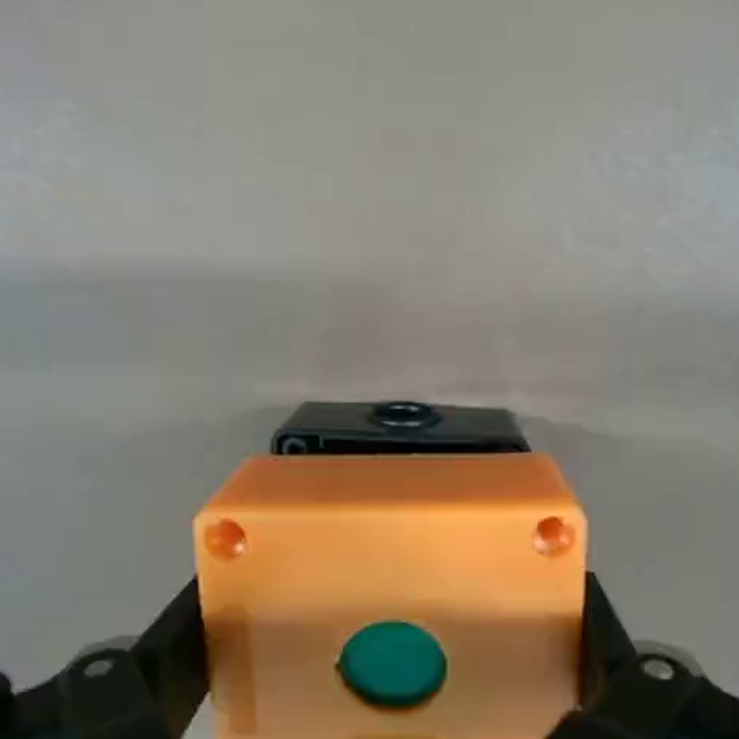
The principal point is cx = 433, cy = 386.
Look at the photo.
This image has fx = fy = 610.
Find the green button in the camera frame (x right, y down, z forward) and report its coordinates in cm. [-0.8, 5.5, 12.0]
